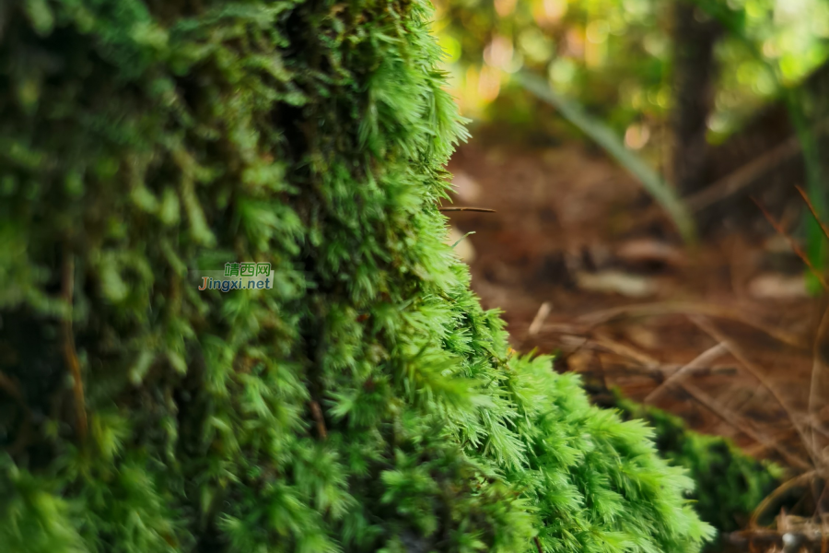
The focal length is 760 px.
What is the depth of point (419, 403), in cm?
15.4
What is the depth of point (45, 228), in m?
0.129
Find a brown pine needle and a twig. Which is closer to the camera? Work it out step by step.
Brown pine needle: at (70, 345), depth ~ 13.2 cm
Twig: at (684, 311), depth ~ 31.3 cm
Depths: 13.2 < 31.3
Closer to the camera: brown pine needle
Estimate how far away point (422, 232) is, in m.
0.160
